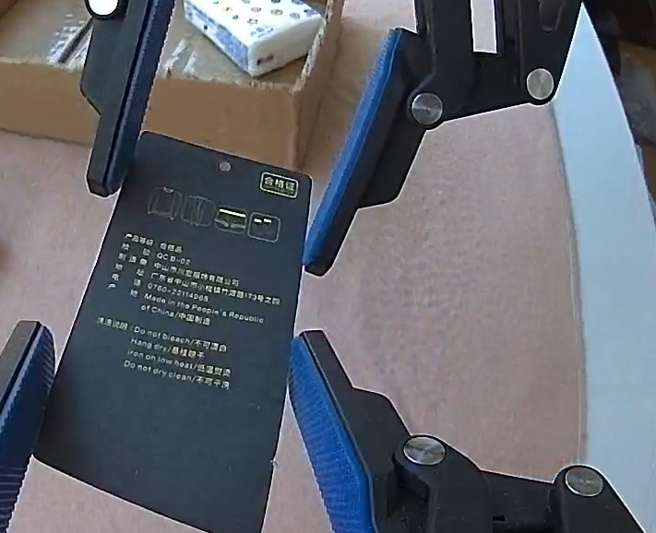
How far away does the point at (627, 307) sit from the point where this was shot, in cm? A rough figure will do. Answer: 27 cm
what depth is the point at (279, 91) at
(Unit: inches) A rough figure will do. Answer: 9 in
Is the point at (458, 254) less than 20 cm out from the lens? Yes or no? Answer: no
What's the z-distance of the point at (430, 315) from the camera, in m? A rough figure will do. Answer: 0.26 m
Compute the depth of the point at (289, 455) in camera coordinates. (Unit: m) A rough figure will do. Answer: 0.22 m
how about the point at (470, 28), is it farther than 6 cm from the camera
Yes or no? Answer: yes
